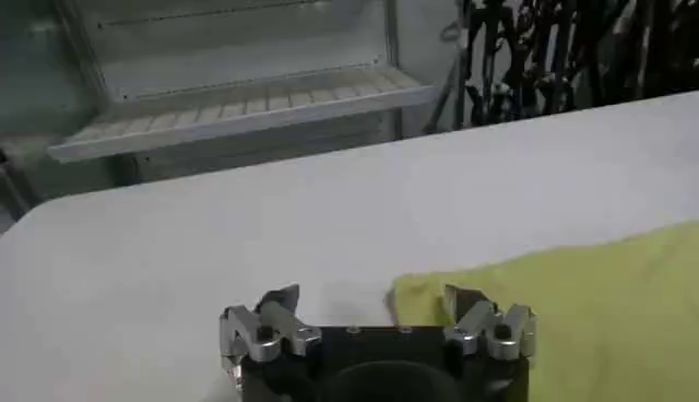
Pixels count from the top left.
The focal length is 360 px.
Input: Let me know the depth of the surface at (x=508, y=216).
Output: 30.8 centimeters from the camera.
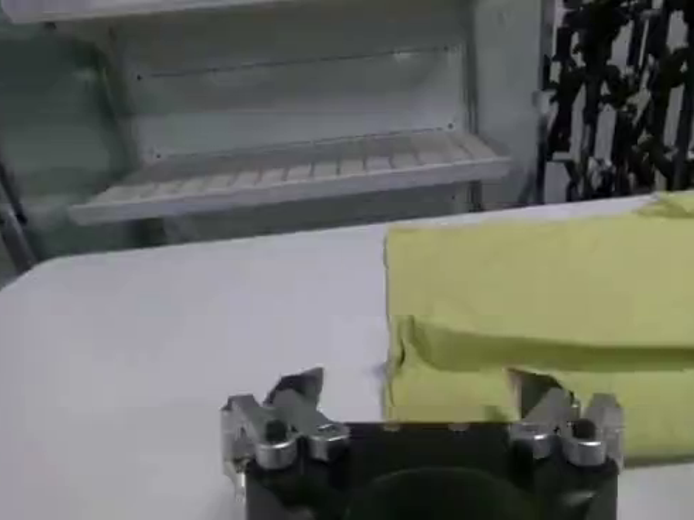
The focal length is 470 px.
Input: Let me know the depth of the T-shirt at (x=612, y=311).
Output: 31.2 centimeters from the camera.
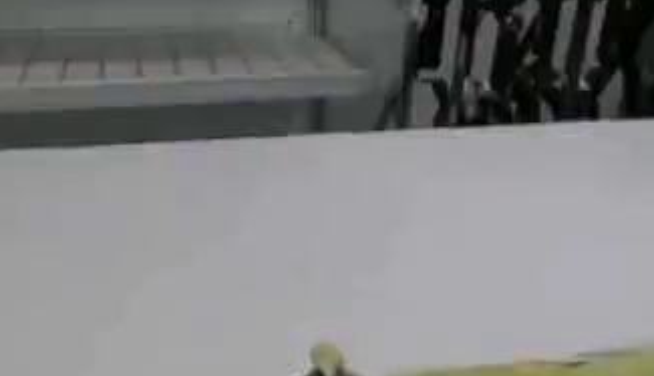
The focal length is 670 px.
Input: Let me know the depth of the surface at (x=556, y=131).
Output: 65.8 centimeters from the camera.
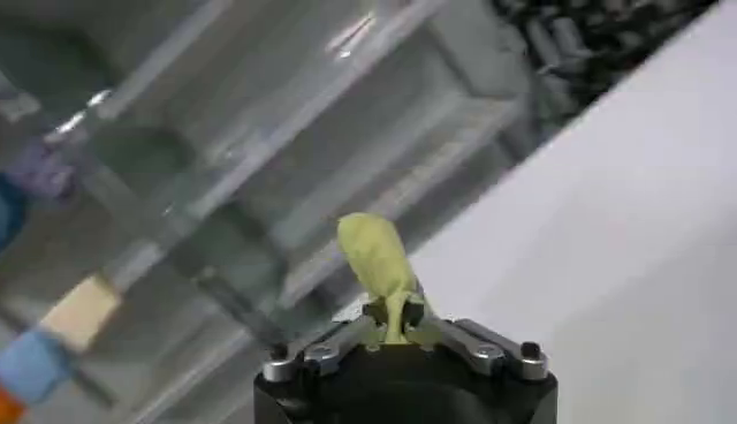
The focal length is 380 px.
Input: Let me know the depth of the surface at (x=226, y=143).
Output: 137.7 centimeters from the camera.
